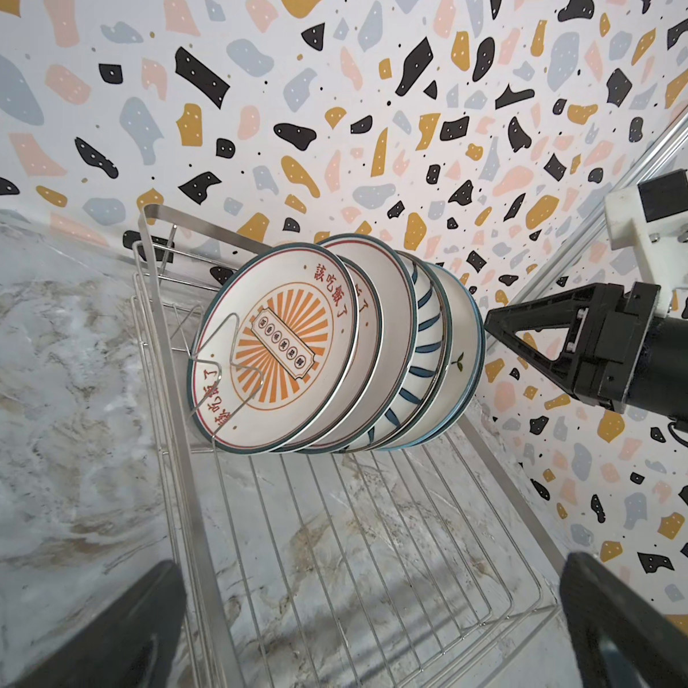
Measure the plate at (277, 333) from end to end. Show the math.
True size ≈ 17.8 cm
Endpoints: (233, 451), (314, 245)
Size in pixels = √((314 - 233)² + (451 - 245)²) = 221 px
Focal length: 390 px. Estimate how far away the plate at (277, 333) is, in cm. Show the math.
Distance from the camera = focal length × true size / size in pixels = 390 × 17.8 / 221 = 31.4 cm
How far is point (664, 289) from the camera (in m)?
0.254
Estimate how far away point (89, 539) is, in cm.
24.4
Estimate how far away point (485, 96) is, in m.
0.523
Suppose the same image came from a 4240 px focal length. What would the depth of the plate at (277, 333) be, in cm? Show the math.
Distance from the camera = focal length × true size / size in pixels = 4240 × 17.8 / 221 = 341.5 cm
